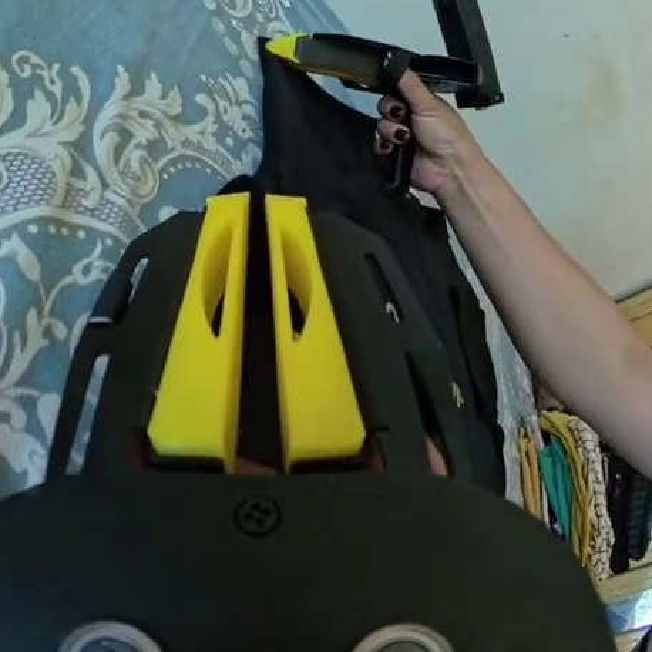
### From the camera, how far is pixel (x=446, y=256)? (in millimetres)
625 mm

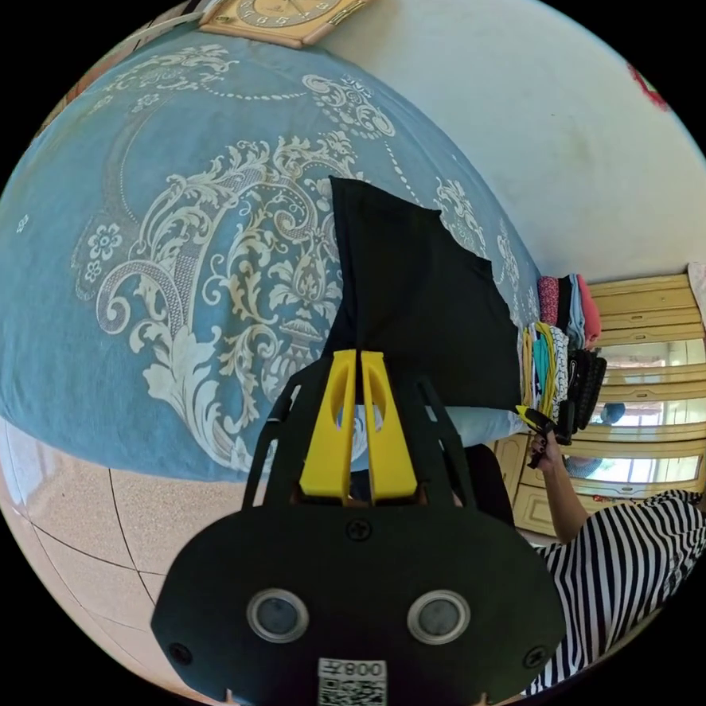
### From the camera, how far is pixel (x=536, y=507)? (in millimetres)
1041 mm

